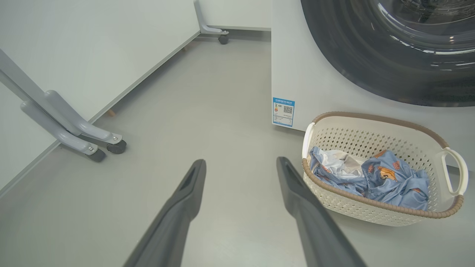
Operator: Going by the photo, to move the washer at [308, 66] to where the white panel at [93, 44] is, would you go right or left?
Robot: left
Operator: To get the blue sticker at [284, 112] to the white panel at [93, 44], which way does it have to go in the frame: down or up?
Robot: up
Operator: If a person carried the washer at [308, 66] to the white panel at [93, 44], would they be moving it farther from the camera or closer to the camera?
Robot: farther
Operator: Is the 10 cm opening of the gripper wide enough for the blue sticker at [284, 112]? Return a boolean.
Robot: True
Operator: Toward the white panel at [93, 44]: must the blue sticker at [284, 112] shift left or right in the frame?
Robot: left
